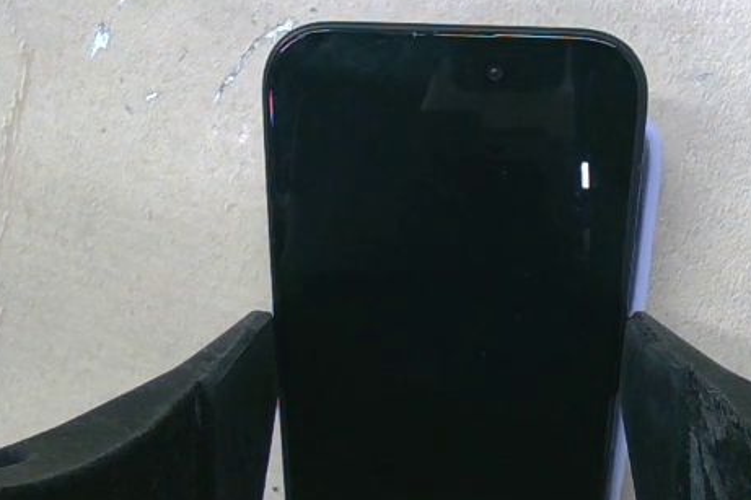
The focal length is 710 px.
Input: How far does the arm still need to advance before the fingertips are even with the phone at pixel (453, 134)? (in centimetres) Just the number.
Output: 1.5
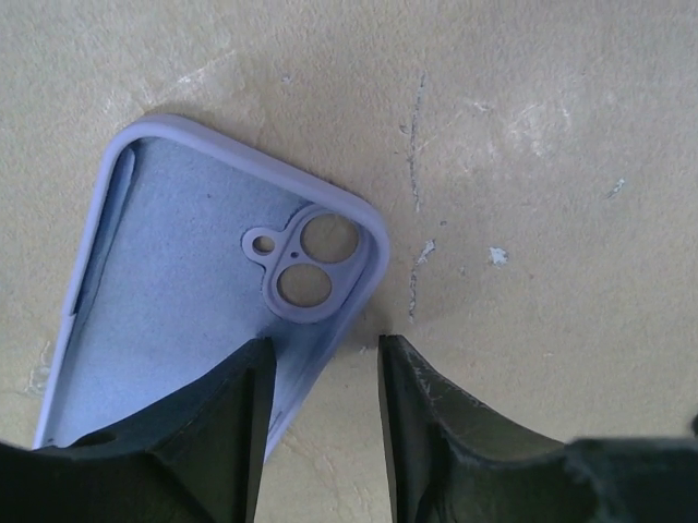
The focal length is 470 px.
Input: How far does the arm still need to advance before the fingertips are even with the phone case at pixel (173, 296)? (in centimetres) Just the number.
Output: 0.6
